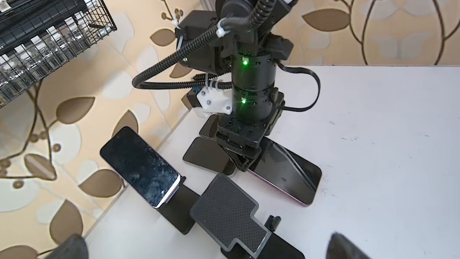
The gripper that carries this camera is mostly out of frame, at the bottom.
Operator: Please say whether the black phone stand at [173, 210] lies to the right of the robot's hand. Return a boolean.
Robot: false
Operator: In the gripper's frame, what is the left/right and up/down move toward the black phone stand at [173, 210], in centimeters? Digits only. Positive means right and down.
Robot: (-6.4, 29.6)
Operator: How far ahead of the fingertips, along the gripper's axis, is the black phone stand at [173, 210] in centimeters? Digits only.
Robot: 28.6
